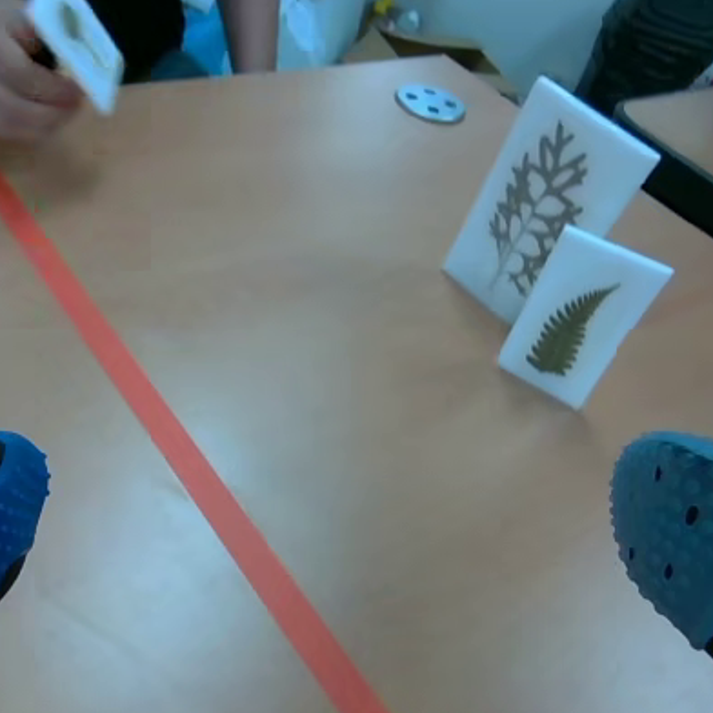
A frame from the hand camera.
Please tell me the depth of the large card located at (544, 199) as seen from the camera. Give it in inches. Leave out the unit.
18.3

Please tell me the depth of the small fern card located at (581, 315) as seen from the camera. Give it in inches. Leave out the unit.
17.4

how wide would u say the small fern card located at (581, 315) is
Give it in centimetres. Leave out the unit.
6.2

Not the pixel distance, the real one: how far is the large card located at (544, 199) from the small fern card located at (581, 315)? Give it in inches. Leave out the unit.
3.3

